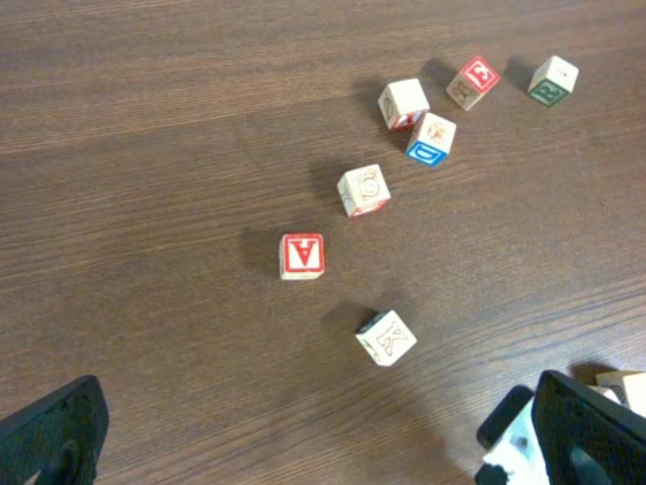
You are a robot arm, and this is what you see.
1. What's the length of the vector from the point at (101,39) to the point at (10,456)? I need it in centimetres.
Around 39.5cm.
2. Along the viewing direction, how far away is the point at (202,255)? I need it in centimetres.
Around 34.4cm.
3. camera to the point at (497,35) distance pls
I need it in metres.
Around 0.462m.
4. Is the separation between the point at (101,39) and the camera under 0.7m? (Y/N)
Y.
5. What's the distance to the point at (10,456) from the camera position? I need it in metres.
Around 0.066m.
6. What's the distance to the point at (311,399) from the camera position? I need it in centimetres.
Around 33.3cm.
